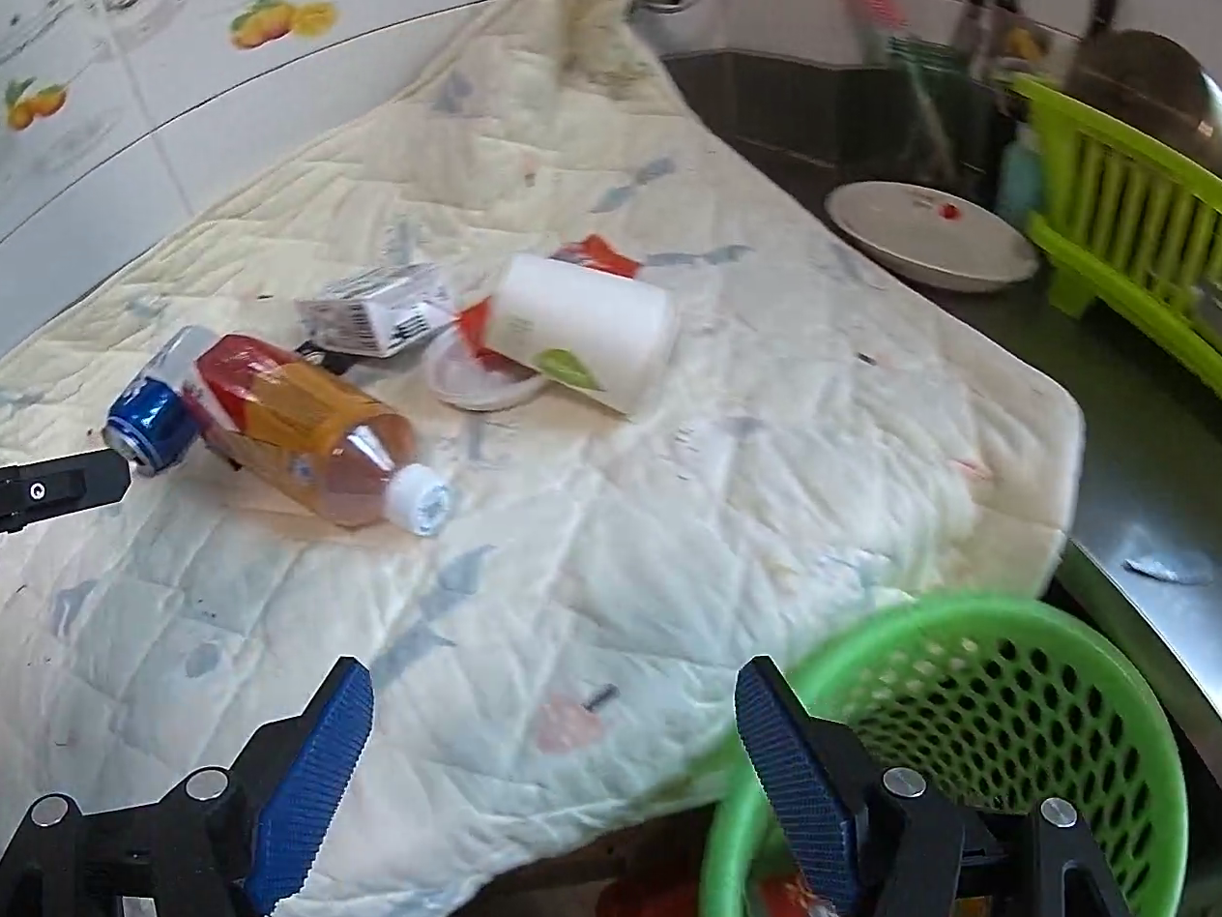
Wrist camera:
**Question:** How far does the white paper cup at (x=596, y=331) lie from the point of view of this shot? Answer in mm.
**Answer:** The camera is 268 mm from the white paper cup at (x=596, y=331).

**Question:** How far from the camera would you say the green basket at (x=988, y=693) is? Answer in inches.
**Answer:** About 10.7 in from the camera.

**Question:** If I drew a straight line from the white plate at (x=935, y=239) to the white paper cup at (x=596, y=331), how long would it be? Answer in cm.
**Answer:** Around 36.4 cm, point to point.

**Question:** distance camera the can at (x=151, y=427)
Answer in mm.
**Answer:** I'd say 347 mm.

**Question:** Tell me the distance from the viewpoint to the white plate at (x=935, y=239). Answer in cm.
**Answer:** Close to 39.2 cm.

